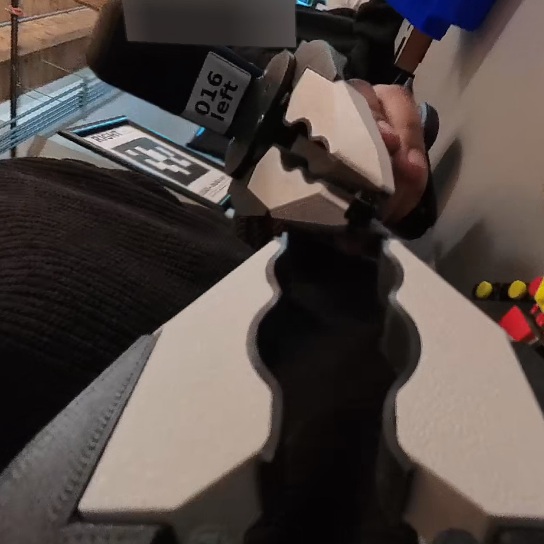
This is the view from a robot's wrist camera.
**Question:** Which one's further back, pixel (104, 458) or pixel (492, 171)?
**Answer:** pixel (492, 171)

**Question:** what depth is pixel (362, 435) at
(in mm)
**Answer:** 208

**Question:** When you look at this picture and think about how far things are from the camera, which would you say is nearer, pixel (93, 81) or pixel (468, 235)?
**Answer:** pixel (468, 235)

**Question:** In the actual world, pixel (93, 81) is how far from pixel (492, 171)? (in mm)
**Answer:** 5399

**Question:** In this picture, how far from the camera is pixel (540, 157)? (in mm)
**Answer:** 229

